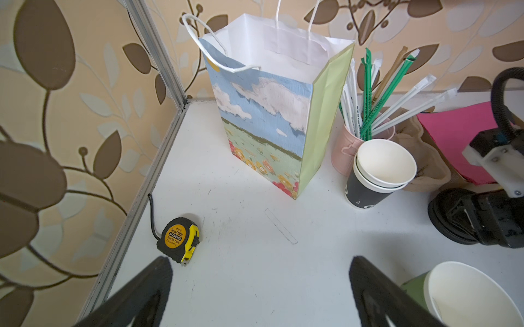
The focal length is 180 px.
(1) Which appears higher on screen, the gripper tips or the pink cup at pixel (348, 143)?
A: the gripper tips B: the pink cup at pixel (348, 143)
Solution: B: the pink cup at pixel (348, 143)
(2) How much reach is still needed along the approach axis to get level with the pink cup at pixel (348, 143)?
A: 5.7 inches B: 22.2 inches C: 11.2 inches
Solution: C: 11.2 inches
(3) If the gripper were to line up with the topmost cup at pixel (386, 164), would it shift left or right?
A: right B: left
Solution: A: right
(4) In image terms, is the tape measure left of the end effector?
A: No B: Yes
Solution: B: Yes
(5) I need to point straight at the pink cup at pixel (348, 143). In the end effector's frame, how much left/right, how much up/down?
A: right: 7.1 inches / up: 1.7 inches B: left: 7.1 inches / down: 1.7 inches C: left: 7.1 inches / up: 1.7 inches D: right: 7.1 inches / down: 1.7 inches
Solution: D: right: 7.1 inches / down: 1.7 inches
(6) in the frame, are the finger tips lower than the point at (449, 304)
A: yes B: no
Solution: B: no
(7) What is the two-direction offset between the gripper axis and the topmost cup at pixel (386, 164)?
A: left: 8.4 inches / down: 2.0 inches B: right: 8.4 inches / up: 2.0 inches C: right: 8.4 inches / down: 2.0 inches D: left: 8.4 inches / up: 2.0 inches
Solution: C: right: 8.4 inches / down: 2.0 inches
